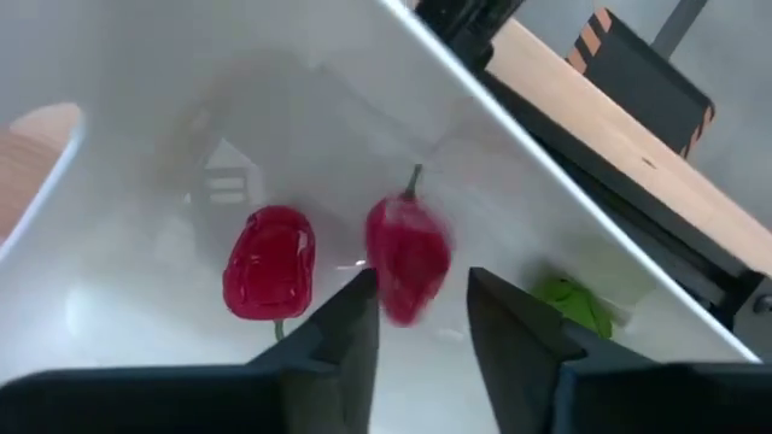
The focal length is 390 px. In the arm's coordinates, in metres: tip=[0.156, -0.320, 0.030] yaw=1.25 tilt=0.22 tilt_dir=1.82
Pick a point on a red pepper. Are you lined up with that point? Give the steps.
Red pepper: pixel (409, 258)
Where the gripper would land: (425, 275)
Offset right in the picture ≈ -0.005 m
Offset up in the picture ≈ 0.005 m
Picture right, in the arm's axes = (cos(yaw), sin(yaw)) = (cos(1.25), sin(1.25)) = (0.315, 0.949)
Picture up, in the arm's axes = (-sin(yaw), cos(yaw)) = (-0.949, 0.315)
Move = offset right × picture right + offset up × picture up = -0.005 × (0.315, 0.949) + 0.005 × (-0.949, 0.315) = (-0.006, -0.003) m
Goal = tip + move = (0.156, -0.320) + (-0.006, -0.003) = (0.150, -0.323) m
Length of the move = √((-0.006)² + (-0.003)²) = 0.007 m
Lined up (within 0.02 m)? 0.007 < 0.02, so yes
